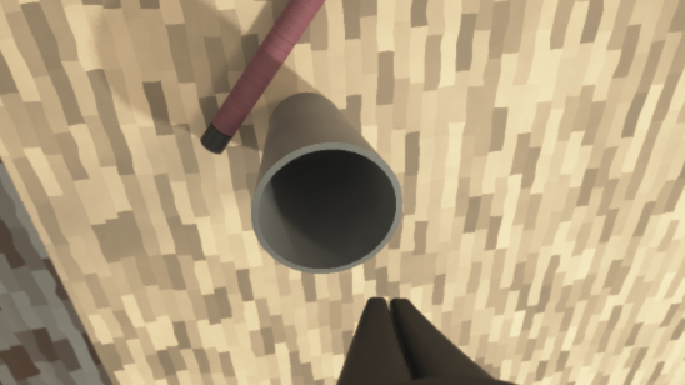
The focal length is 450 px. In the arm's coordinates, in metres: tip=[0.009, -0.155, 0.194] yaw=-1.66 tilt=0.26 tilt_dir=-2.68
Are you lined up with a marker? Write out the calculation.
Marker: pixel (279, 41)
Where the gripper would land: (322, 124)
Offset right in the picture ~ -0.026 m
Offset up in the picture ~ 0.051 m
Picture right, in the arm's axes = (cos(yaw), sin(yaw)) = (cos(-1.66), sin(-1.66)) = (-0.089, -0.996)
Picture up, in the arm's axes = (-sin(yaw), cos(yaw)) = (0.996, -0.089)
Move = offset right * picture right + offset up * picture up = -0.026 * (-0.089, -0.996) + 0.051 * (0.996, -0.089) = (0.053, 0.021) m
New position = tip + move = (0.009, -0.155) + (0.053, 0.021) = (0.062, -0.134) m
Length of the move = sqrt(0.053**2 + 0.021**2) = 0.057 m
Lined up (within 0.02 m)? 0.057 >= 0.02, so no
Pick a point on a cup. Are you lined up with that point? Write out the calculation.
Cup: pixel (321, 190)
Where the gripper would land: (322, 124)
Offset right in the picture ~ -0.004 m
Offset up in the picture ~ -0.029 m
Picture right, in the arm's axes = (cos(yaw), sin(yaw)) = (cos(-1.66), sin(-1.66)) = (-0.089, -0.996)
Picture up, in the arm's axes = (-sin(yaw), cos(yaw)) = (0.996, -0.089)
Move = offset right * picture right + offset up * picture up = -0.004 * (-0.089, -0.996) + (-0.029) * (0.996, -0.089) = (-0.029, 0.007) m
New position = tip + move = (0.009, -0.155) + (-0.029, 0.007) = (-0.020, -0.148) m
Length of the move = sqrt((-0.029)**2 + 0.007**2) = 0.030 m
Lined up (within 0.02 m)? 0.030 >= 0.02, so no
